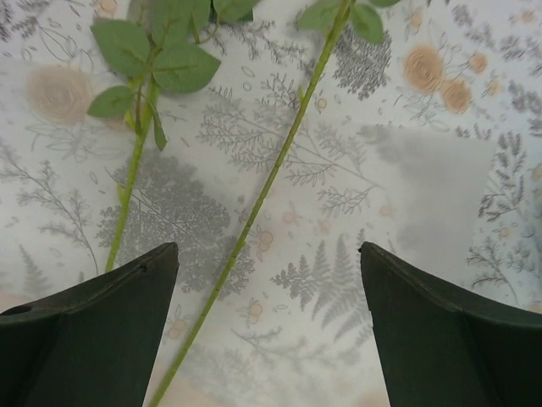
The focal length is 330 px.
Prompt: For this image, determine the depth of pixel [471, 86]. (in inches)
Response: 11.8 in or so.

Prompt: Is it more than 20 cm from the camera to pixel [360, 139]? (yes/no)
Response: yes

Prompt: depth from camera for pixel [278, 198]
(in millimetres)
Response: About 268 mm.

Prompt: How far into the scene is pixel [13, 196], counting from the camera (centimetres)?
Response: About 22.5 cm.

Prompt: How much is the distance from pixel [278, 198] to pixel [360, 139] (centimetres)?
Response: My estimate is 8.7 cm.

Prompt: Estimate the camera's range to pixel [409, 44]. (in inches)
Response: Its depth is about 11.2 in.

